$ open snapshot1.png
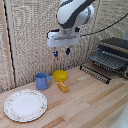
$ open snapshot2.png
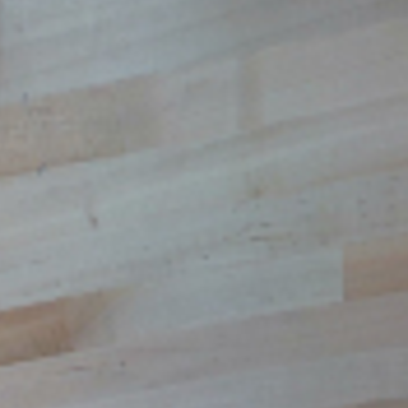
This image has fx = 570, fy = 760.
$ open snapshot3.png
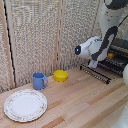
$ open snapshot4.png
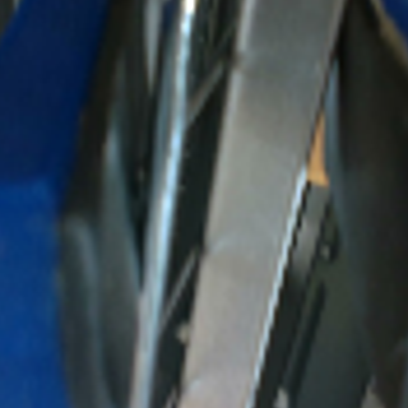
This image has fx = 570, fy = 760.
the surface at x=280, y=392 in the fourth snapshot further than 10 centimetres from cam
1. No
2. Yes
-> 2
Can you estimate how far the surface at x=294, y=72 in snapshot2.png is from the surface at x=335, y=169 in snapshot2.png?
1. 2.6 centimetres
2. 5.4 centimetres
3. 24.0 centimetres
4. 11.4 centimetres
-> 2
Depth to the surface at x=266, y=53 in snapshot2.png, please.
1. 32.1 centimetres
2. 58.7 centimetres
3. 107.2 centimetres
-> 1
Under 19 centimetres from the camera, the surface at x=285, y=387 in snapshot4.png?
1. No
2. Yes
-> 1
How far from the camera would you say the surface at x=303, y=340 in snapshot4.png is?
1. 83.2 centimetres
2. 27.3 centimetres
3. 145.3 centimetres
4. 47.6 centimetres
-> 2
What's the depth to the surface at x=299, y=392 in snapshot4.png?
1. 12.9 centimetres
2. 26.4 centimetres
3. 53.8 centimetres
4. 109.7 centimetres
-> 2
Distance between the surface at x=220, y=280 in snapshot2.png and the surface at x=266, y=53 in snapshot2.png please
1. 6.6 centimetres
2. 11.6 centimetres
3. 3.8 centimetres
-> 2
